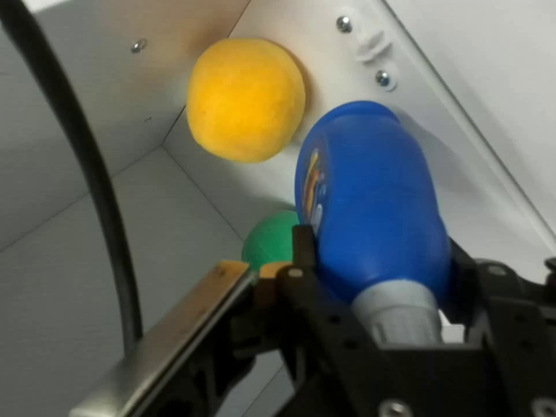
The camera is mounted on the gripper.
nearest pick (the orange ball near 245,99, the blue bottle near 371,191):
the blue bottle
